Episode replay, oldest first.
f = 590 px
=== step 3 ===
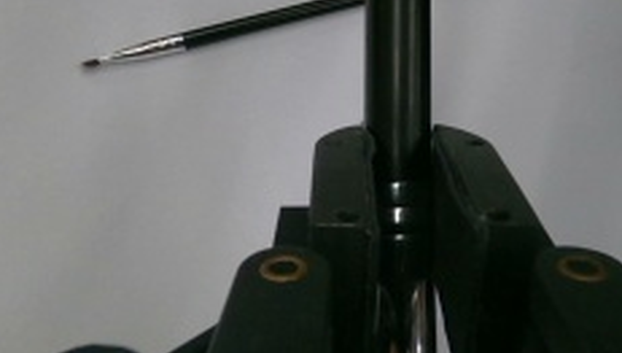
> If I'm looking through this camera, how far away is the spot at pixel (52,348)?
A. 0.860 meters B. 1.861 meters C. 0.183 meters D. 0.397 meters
C. 0.183 meters
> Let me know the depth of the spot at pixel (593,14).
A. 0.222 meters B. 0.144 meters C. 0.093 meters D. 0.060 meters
A. 0.222 meters
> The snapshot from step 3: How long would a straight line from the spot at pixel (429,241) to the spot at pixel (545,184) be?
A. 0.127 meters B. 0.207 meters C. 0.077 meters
A. 0.127 meters
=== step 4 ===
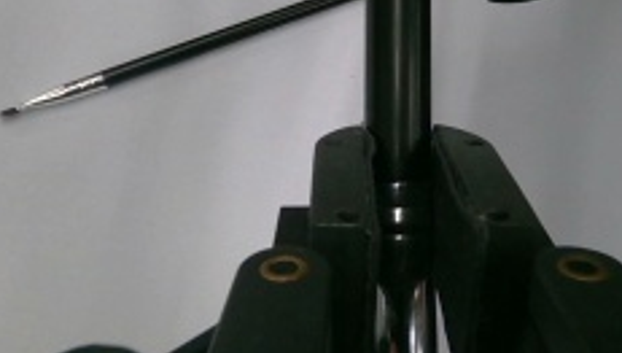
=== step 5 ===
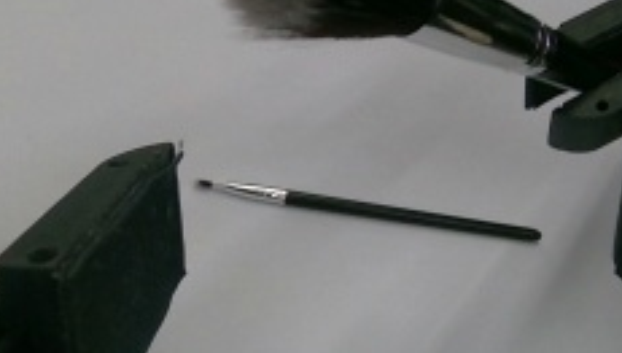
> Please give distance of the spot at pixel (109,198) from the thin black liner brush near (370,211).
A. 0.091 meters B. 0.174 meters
B. 0.174 meters
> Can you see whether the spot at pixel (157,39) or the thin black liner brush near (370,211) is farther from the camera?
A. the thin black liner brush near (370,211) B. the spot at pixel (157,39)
B. the spot at pixel (157,39)
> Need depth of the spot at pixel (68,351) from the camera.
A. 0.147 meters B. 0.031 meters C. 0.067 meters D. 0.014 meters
C. 0.067 meters
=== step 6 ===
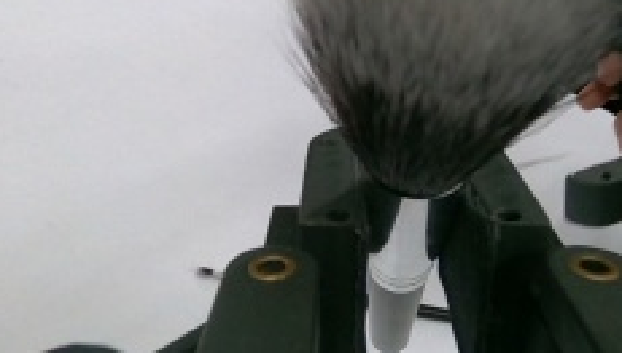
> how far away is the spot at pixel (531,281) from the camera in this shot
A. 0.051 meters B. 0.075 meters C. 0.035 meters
B. 0.075 meters
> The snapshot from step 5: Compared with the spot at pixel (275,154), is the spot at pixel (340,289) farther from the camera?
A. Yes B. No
B. No
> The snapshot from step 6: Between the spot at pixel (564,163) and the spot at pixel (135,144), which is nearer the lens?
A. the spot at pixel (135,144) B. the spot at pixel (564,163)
A. the spot at pixel (135,144)
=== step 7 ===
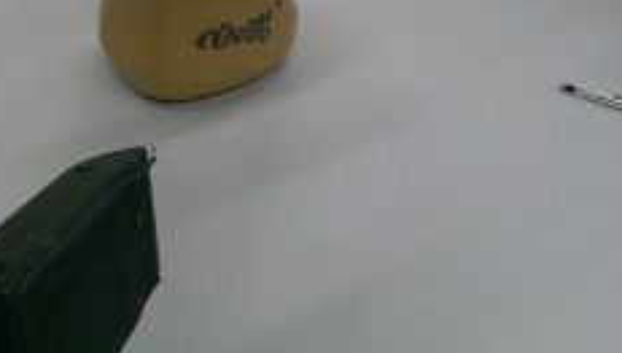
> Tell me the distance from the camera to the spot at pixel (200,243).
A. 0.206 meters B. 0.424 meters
A. 0.206 meters
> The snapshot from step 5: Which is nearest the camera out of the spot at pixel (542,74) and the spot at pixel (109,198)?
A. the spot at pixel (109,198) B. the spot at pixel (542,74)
A. the spot at pixel (109,198)
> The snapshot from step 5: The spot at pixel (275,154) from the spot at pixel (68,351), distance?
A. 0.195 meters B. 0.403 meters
A. 0.195 meters
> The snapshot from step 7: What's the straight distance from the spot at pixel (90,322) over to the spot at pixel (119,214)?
0.015 meters
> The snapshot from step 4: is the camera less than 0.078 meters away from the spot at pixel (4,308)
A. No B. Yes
A. No
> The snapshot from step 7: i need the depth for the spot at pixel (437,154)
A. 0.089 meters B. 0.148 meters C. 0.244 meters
C. 0.244 meters
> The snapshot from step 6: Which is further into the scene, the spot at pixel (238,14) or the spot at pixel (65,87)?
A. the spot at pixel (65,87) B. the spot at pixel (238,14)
B. the spot at pixel (238,14)
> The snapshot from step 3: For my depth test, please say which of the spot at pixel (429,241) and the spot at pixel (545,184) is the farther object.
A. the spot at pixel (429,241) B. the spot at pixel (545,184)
B. the spot at pixel (545,184)
